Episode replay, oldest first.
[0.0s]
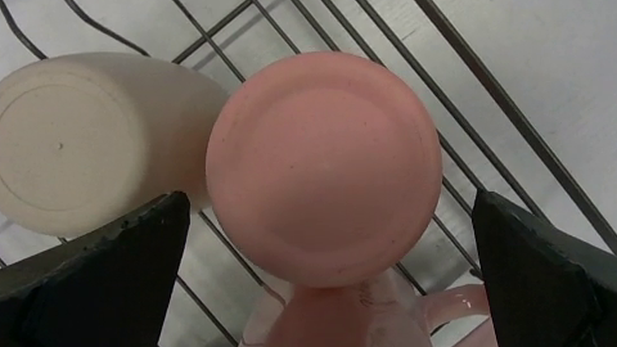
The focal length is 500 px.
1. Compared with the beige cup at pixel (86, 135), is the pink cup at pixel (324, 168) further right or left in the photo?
right
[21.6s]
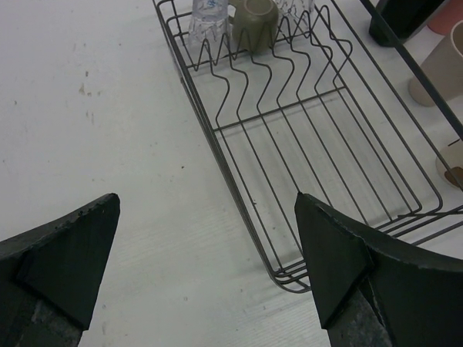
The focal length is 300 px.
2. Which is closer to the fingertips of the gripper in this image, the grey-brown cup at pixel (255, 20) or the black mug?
the grey-brown cup
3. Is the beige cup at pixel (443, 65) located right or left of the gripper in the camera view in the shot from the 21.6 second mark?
right
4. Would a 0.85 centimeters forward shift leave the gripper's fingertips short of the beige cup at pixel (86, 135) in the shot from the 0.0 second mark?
yes
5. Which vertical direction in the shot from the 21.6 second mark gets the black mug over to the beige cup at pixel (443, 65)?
down
